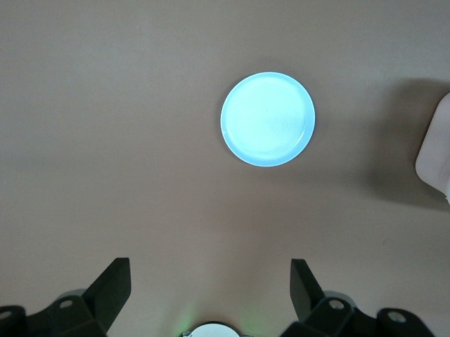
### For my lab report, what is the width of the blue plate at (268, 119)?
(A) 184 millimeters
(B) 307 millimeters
A

